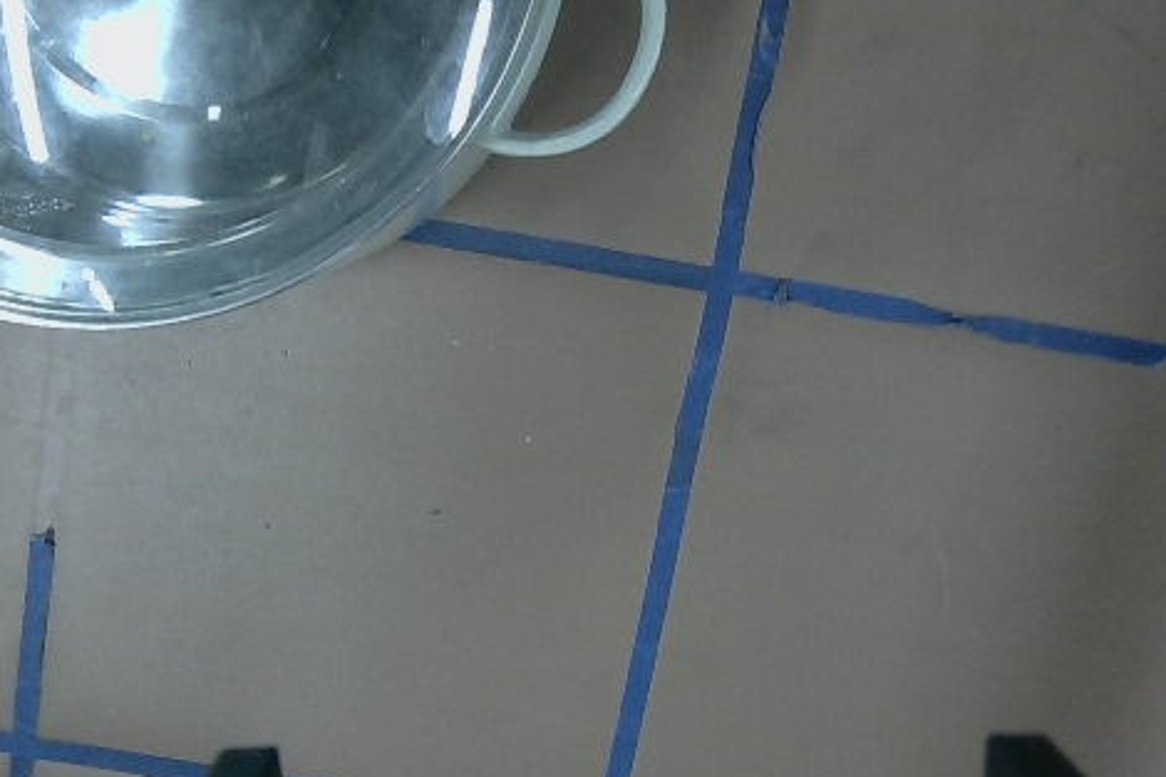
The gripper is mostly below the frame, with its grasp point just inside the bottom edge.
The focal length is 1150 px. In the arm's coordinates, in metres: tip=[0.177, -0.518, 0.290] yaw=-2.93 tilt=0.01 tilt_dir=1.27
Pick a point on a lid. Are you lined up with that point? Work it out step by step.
Lid: pixel (234, 65)
Where the gripper would land: (580, 419)
Offset right in the image ≈ -0.115 m
Offset up in the image ≈ 0.131 m
Image right, in the arm's axes = (cos(yaw), sin(yaw)) = (cos(-2.93), sin(-2.93)) = (-0.978, -0.210)
Image up, in the arm's axes = (-sin(yaw), cos(yaw)) = (0.210, -0.978)
Move = offset right * image right + offset up * image up = -0.115 * (-0.978, -0.210) + 0.131 * (0.210, -0.978) = (0.140, -0.104) m
Target = tip + move = (0.177, -0.518) + (0.140, -0.104) = (0.317, -0.622) m
Length of the move = sqrt(0.140^2 + (-0.104)^2) = 0.174 m
Lined up (within 0.02 m)? 0.174 >= 0.02, so no
